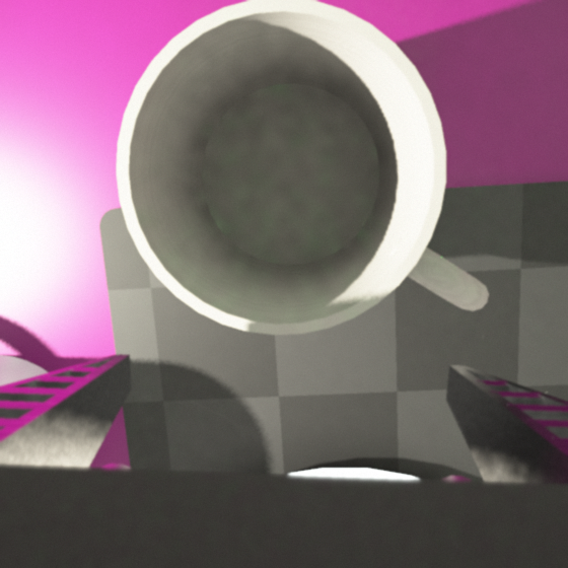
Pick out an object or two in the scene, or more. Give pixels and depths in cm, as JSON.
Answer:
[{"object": "mug", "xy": [286, 169], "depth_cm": 22.7}]

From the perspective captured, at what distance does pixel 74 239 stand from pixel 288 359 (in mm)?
114

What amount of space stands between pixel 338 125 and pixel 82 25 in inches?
4.60

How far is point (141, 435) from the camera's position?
0.259 meters

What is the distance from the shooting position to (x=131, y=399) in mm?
255

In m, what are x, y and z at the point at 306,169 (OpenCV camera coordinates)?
(0.010, -0.049, 0.227)

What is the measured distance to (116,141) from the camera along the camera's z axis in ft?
0.765

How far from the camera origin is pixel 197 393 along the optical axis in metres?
0.253

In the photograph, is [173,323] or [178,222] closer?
[178,222]

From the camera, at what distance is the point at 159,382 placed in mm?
253

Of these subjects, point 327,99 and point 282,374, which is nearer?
point 327,99

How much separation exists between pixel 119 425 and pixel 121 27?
0.600 feet

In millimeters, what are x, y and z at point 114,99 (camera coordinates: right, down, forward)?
(-74, -80, 230)

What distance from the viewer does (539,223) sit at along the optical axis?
231mm

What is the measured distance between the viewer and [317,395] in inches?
9.88

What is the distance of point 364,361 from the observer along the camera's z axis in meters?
0.247

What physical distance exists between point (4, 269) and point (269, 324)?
167 mm

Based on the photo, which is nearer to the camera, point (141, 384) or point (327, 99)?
point (327, 99)
